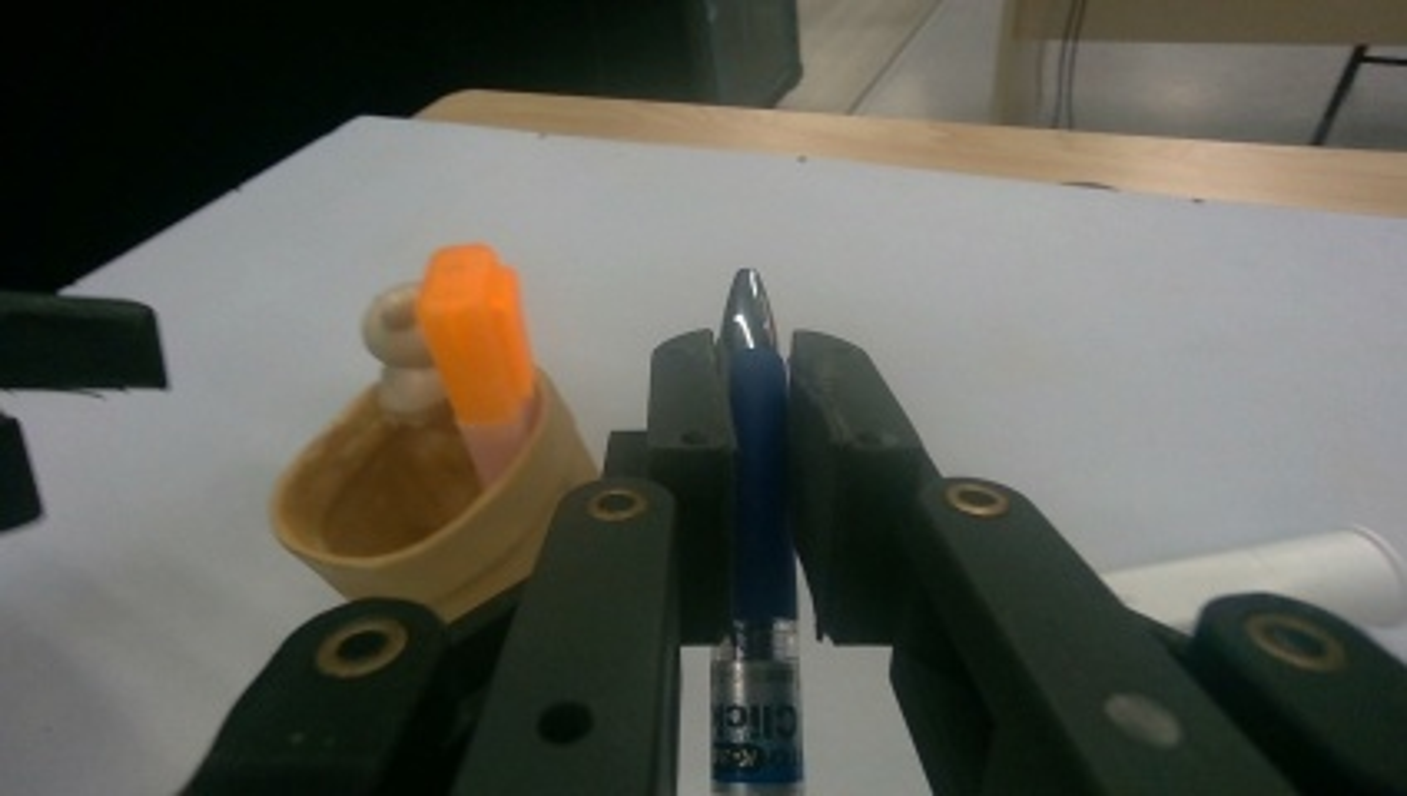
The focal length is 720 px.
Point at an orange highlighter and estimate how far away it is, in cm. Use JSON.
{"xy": [466, 303], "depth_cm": 15.2}
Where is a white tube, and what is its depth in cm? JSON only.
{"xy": [1335, 572], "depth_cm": 18.0}
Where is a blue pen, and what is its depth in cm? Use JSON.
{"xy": [754, 655], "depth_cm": 8.4}
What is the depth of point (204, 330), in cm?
39.4
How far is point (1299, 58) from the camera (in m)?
1.782
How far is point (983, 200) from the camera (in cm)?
36.5
